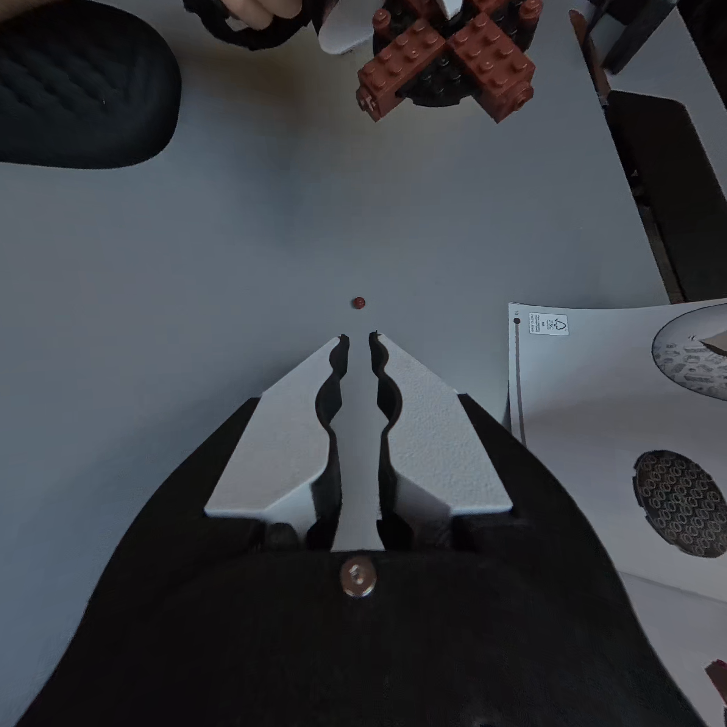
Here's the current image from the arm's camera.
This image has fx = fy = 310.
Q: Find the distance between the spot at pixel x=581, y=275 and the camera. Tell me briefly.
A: Maybe 24.8 centimetres.
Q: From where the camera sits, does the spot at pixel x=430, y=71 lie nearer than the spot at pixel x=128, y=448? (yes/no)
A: yes
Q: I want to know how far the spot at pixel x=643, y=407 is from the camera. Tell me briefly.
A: About 16.7 centimetres.
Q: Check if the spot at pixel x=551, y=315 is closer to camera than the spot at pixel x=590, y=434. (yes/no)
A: no
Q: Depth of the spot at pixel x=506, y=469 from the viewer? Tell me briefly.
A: Its depth is about 7.2 centimetres.
